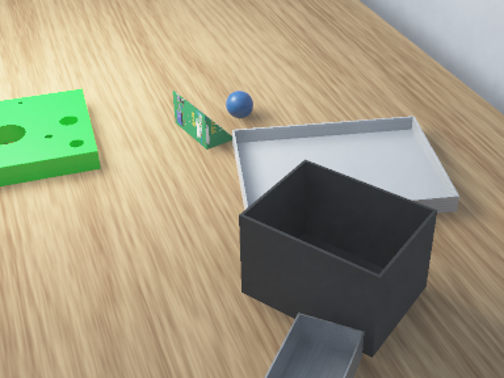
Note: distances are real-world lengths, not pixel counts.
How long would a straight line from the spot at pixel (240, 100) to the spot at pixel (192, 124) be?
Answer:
80 millimetres.
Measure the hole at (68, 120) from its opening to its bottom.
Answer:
13 millimetres.
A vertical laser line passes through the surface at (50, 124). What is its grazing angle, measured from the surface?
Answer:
90 deg.
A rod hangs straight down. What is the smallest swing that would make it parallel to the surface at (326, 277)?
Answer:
0 deg.
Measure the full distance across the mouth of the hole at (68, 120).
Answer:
26 millimetres.
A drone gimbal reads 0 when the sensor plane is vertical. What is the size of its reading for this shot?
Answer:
36 deg.
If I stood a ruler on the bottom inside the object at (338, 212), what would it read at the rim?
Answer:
101 millimetres.
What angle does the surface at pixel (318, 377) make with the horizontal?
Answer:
0 deg.
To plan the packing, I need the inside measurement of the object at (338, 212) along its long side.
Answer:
153 millimetres.
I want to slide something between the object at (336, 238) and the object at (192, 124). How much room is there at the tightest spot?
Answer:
218 millimetres.
